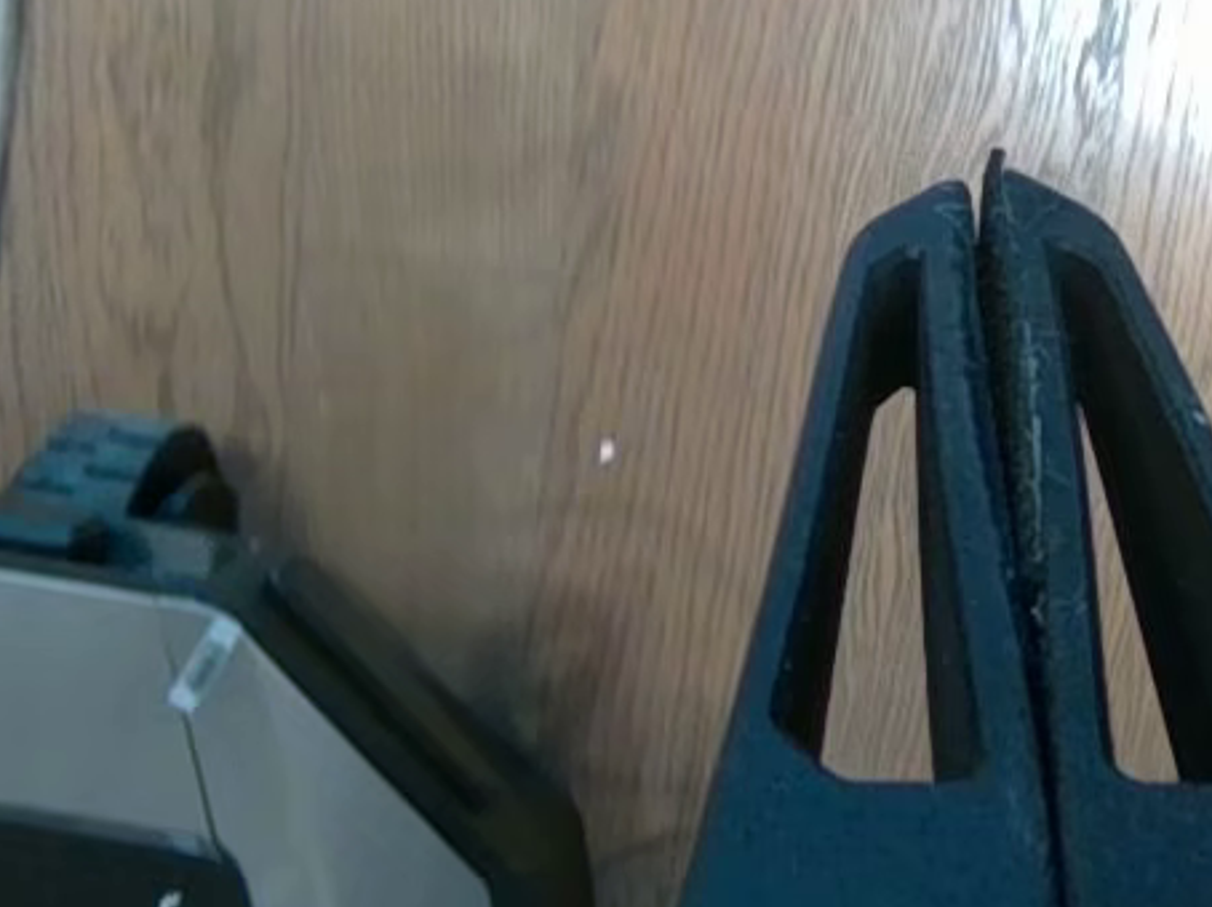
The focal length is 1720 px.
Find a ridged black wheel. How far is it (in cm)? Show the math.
Location: (129, 465)
Opposite edges: (37, 454), (224, 480)
Apparent size = √((224 - 37)² + (480 - 454)²) = 189 px
True size ≈ 8.4 cm
Depth = focal length · true size / apparent size = 1720 · 8.4 / 189 = 76.4 cm
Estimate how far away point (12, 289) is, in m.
0.842
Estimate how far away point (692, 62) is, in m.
0.812
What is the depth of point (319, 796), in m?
0.616
